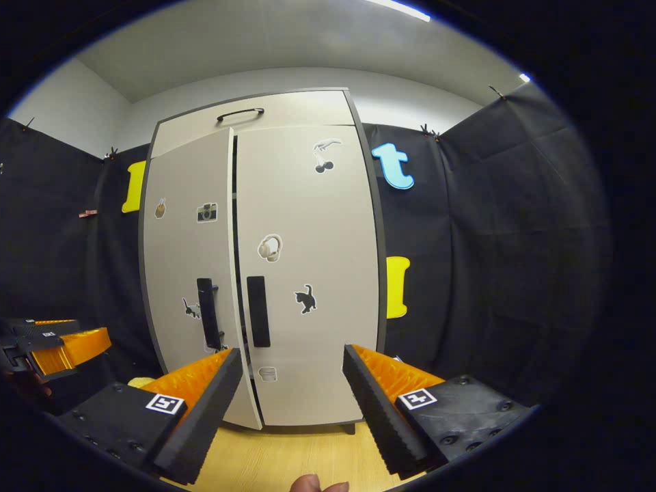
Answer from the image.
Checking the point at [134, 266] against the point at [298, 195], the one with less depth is the point at [298, 195].
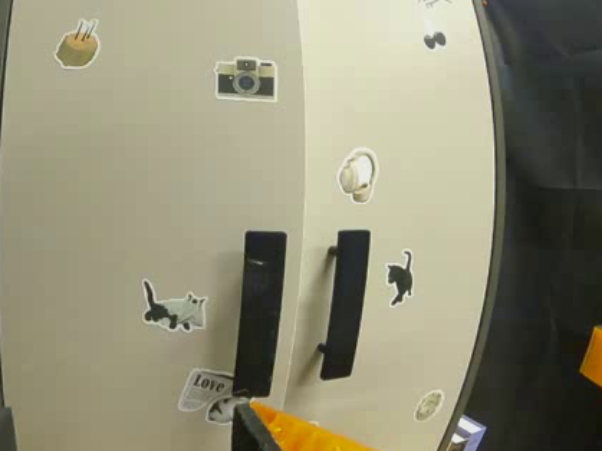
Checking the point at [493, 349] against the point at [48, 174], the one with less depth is the point at [48, 174].
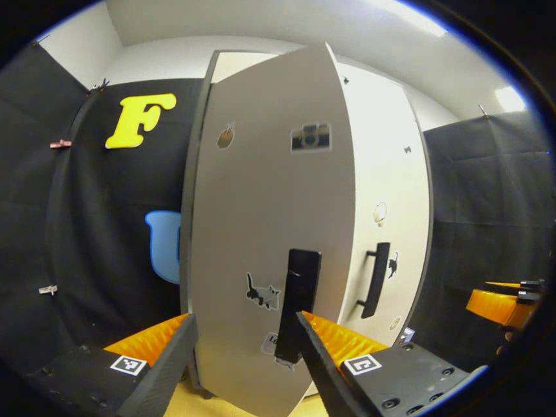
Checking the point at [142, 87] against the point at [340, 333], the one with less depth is the point at [340, 333].
